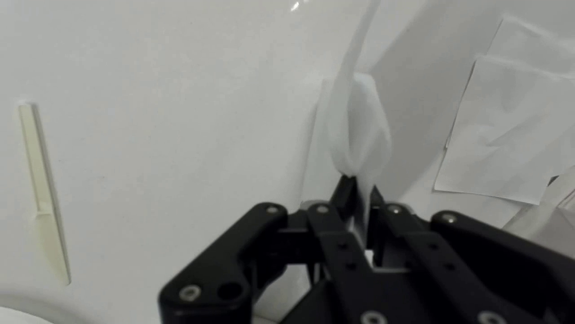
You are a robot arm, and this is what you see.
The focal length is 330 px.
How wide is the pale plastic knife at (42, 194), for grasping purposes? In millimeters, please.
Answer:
15 mm
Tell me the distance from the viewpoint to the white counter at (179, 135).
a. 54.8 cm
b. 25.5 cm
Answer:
b
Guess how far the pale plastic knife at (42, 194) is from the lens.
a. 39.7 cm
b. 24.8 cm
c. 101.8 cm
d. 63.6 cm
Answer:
b
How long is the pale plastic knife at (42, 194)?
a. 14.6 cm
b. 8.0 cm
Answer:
a
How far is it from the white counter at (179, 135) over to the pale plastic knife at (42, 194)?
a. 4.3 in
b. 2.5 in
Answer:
a
